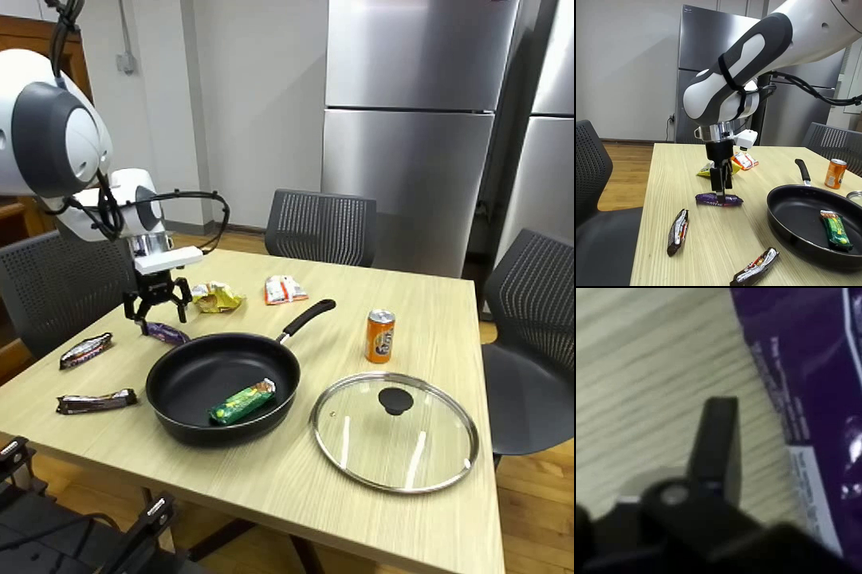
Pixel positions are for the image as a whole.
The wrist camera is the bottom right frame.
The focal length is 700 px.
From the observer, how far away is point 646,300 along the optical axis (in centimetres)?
19.0

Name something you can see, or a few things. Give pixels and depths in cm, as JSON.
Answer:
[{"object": "bar", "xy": [824, 388], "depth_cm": 16.2}]

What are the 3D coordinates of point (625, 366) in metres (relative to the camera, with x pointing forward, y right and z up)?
(0.194, -0.025, 0.018)

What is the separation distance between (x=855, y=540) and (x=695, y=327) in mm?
70

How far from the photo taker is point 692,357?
19.3 centimetres

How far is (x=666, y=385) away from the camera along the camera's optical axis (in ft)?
0.639

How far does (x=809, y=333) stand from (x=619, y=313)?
0.187 feet

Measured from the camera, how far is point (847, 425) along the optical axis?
0.163 meters

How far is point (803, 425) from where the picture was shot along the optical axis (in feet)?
0.558

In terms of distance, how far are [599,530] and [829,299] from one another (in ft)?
0.246

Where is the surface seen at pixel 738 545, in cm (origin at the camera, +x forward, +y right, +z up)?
(9.8, 0.3, -1.5)

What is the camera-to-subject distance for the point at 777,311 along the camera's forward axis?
0.552 feet

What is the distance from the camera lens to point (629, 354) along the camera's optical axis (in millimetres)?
194

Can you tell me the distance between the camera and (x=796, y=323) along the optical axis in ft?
0.537
